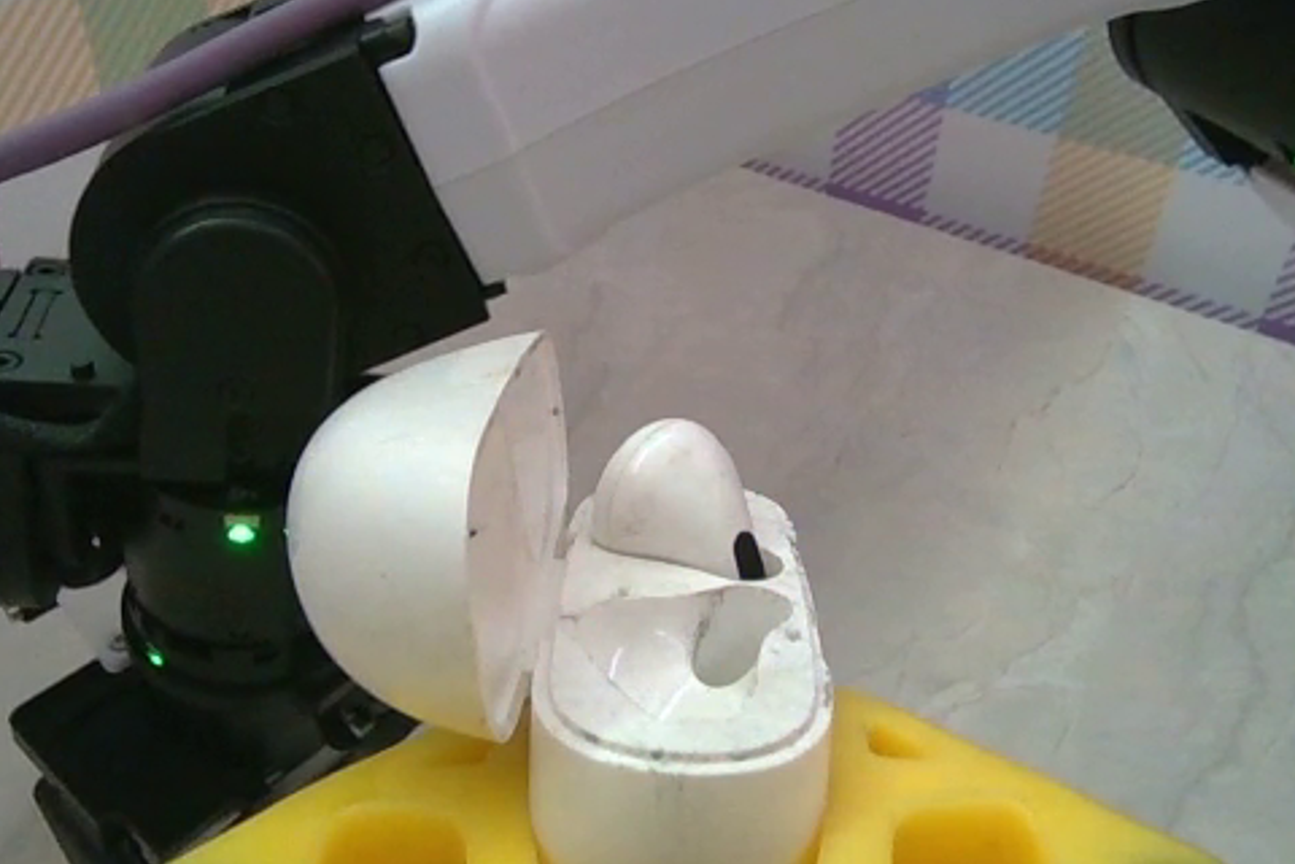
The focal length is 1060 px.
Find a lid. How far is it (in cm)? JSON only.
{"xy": [427, 495], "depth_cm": 6.4}
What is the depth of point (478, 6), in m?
0.18
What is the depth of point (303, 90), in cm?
17.5
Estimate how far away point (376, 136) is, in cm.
18.1
